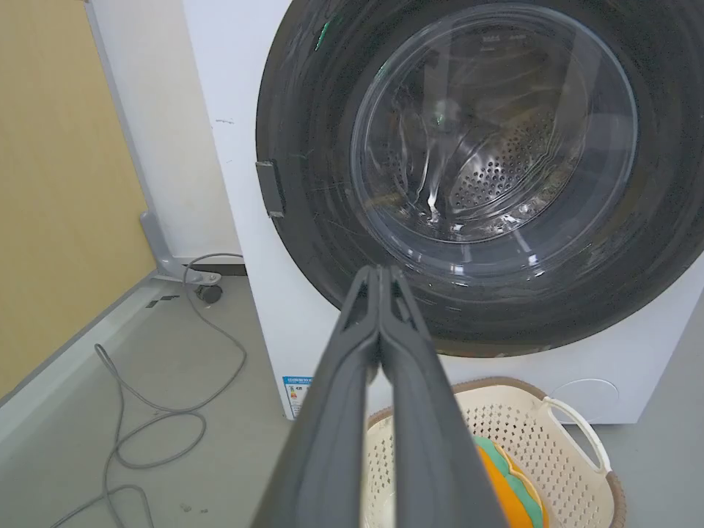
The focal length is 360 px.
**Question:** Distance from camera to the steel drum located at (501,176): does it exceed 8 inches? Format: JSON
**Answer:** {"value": true}

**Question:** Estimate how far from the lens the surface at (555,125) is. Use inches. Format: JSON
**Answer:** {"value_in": 15.3}

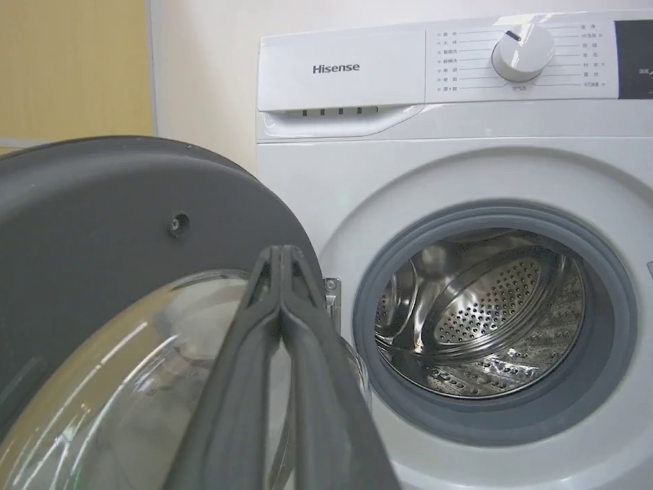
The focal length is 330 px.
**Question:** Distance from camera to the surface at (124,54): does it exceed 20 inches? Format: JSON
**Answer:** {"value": true}

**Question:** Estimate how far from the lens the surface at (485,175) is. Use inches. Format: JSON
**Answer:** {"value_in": 15.5}

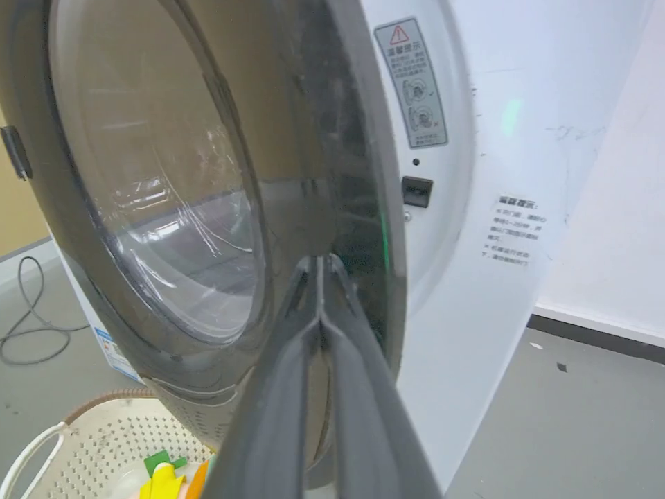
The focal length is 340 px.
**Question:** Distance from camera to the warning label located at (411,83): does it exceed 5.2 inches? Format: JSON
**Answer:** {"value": true}

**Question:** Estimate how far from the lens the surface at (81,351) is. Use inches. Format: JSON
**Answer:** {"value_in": 27.9}

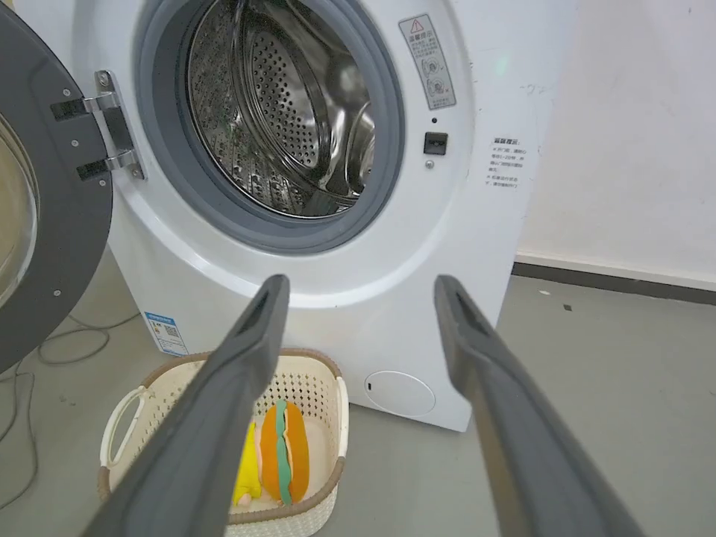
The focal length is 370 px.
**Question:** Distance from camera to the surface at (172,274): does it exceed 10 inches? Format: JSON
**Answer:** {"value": true}

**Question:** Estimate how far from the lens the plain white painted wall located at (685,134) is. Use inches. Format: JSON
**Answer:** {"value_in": 27.2}

